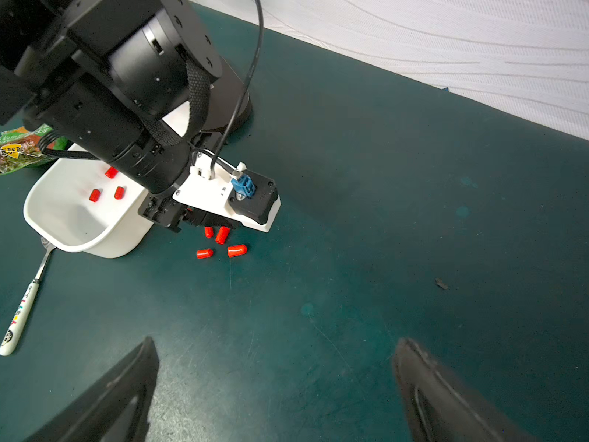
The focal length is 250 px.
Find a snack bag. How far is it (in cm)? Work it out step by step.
Pixel: (14, 152)
Endpoints: (10, 130), (19, 168)
Apparent size = sqrt((19 - 10)^2 + (168 - 130)^2) = 39 px
Physical size ≈ 6.3 cm
Distance = focal length * physical size / apparent size = 250 * 6.3 / 39 = 40.4 cm
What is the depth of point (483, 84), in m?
0.376
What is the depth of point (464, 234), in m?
0.303
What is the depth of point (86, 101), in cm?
16.4
